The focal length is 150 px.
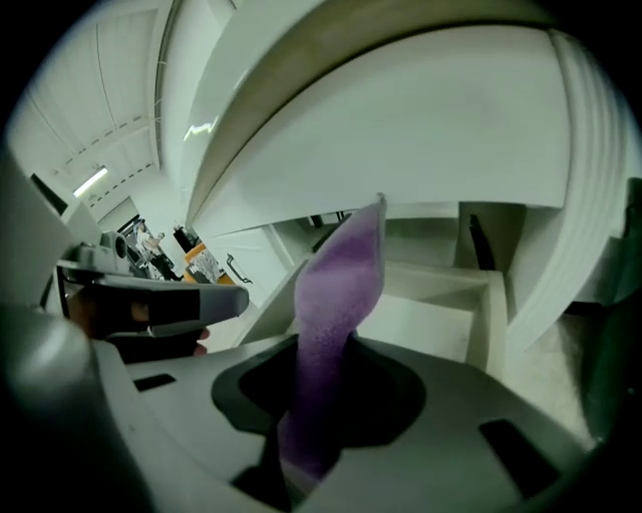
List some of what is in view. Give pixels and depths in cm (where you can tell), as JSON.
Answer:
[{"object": "open drawer", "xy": [431, 321], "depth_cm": 14.0}, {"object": "purple cloth", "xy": [336, 301]}]

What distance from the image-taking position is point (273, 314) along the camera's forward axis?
0.195 m

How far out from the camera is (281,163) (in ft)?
0.361

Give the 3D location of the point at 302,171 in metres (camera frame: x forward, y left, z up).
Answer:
(0.106, 0.016, 0.066)

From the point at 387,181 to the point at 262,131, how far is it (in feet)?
0.341

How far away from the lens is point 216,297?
3.52 inches

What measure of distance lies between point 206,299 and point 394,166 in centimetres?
14.0

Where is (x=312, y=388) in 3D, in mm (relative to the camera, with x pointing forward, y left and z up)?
(76, 6, -80)

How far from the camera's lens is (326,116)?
0.229ft

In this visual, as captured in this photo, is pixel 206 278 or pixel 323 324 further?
pixel 206 278

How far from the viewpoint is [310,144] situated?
87 mm

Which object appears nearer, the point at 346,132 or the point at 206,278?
the point at 346,132

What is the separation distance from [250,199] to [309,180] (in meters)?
0.100

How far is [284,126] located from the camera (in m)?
0.085

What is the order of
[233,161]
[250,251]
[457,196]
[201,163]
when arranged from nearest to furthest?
[457,196] → [201,163] → [233,161] → [250,251]

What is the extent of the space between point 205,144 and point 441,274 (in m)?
0.238

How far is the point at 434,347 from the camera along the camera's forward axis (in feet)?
0.393

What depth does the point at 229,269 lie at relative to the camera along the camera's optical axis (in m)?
0.579
